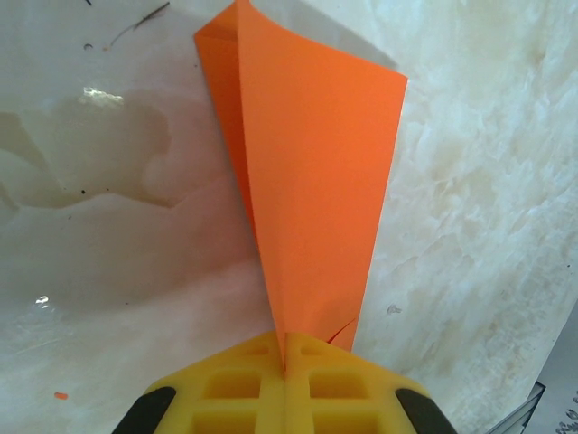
1. Give me the range from the camera to the marble-look tabletop @ (x=469, y=227).
approximately 8.1 inches
2. Give me the range from the camera to the spot at pixel (x=60, y=70).
approximately 2.8 inches
3. From where the camera sits, does the spot at pixel (x=40, y=208) lie nearer than the spot at pixel (x=424, y=384)?
yes
